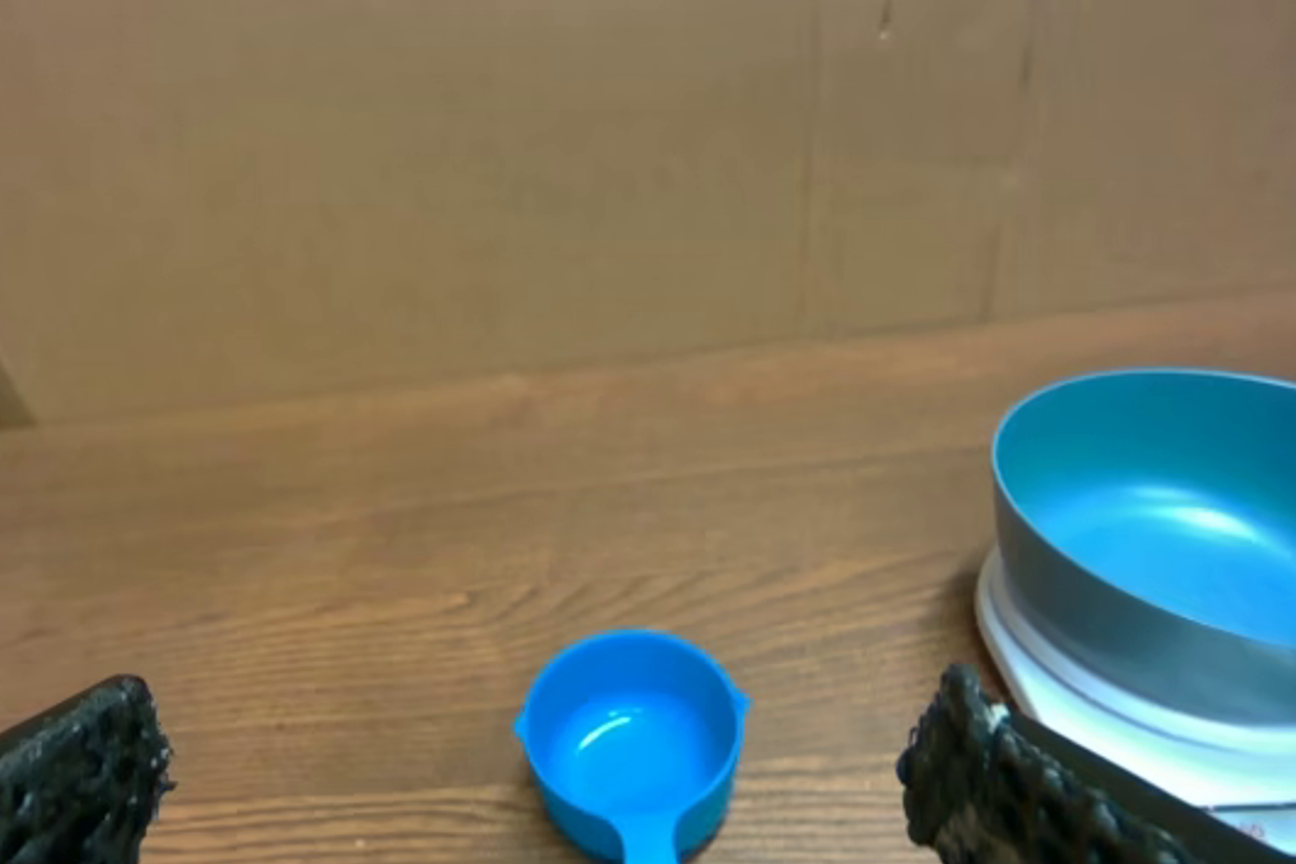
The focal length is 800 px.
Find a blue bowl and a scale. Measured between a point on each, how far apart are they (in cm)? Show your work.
Blue bowl: pixel (633, 716), depth ~ 36.0 cm
Scale: pixel (1241, 770), depth ~ 29.1 cm
Difference across the image ~ 21.8 cm
Depth difference = 36.0 - 29.1 = 6.9 cm
Total distance = sqrt(difference across the image**2 + depth difference**2) = sqrt(21.8**2 + 6.9**2) = 22.9 cm
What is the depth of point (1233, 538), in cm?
35.6
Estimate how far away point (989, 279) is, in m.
0.61
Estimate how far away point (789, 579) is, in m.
0.43
